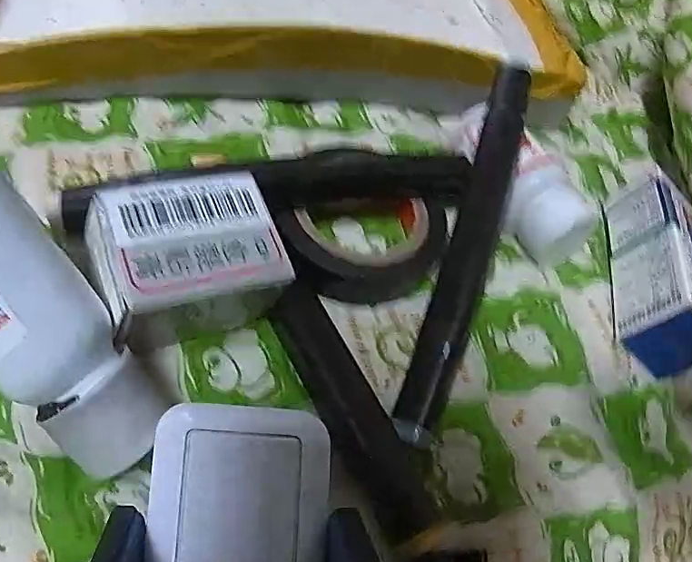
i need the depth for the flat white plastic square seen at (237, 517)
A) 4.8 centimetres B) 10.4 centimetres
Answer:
B)
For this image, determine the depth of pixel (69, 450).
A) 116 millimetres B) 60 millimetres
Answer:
A)
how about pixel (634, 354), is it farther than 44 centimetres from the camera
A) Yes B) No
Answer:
B)
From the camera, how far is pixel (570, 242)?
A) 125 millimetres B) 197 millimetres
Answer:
B)
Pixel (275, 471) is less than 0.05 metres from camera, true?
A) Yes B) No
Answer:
B)
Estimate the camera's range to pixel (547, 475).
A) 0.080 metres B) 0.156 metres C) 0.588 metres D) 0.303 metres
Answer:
B)
